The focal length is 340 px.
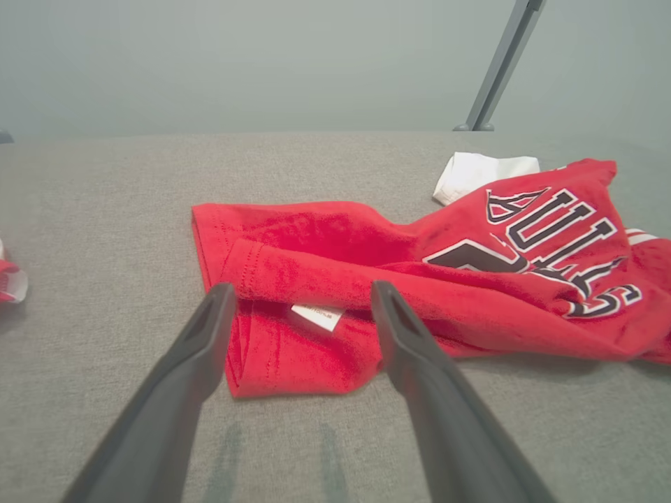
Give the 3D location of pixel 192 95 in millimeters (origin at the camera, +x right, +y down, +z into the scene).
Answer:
(-265, -291, 627)

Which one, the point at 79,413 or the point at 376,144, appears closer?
the point at 79,413

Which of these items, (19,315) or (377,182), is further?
(377,182)

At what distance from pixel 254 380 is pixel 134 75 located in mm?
635

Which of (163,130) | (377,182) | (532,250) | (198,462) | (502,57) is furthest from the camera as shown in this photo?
(502,57)

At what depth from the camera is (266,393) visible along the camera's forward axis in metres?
0.17

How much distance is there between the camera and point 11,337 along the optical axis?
0.572 ft

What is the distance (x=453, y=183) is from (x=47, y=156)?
15.56 inches

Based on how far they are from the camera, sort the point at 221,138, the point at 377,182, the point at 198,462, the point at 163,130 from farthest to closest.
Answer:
the point at 163,130 → the point at 221,138 → the point at 377,182 → the point at 198,462

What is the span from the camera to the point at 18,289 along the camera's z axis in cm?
18.7

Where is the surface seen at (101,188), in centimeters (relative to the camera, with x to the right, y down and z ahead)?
(-20.0, -5.4, 27.9)

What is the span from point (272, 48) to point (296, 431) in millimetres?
637

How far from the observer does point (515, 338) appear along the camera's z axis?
0.622ft

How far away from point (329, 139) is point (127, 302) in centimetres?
28.9

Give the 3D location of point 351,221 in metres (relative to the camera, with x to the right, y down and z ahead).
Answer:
(0.010, -0.020, 0.227)

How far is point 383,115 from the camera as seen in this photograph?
2.481 ft

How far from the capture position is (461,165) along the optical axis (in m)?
0.37

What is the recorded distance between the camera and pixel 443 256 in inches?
8.68

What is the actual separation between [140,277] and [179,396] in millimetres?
180

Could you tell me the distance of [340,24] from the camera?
0.61m

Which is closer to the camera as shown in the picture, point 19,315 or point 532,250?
point 19,315

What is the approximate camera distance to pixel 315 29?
23.88 inches
